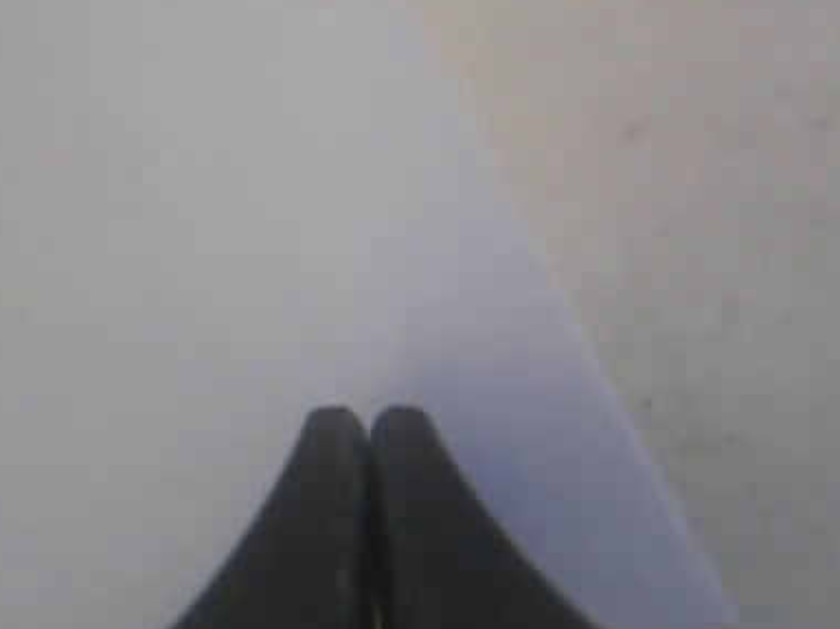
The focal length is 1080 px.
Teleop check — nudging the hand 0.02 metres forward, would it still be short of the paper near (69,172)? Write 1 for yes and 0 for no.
1
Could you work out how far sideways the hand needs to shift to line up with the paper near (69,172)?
Left by 0.040 metres
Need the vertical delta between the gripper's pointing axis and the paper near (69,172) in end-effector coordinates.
Up by 0.026 metres
